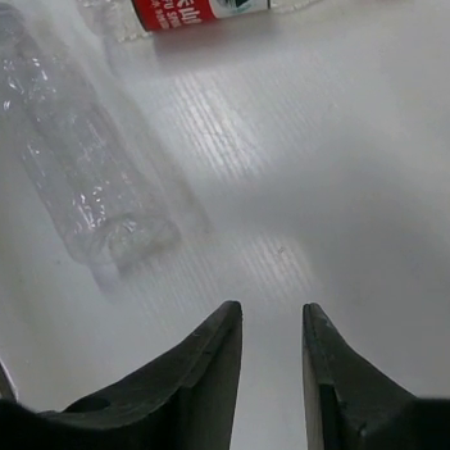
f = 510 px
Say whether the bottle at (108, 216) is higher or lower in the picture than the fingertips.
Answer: Higher
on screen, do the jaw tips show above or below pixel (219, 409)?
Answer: Above
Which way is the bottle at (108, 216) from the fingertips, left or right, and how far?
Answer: Left: 11.9 centimetres
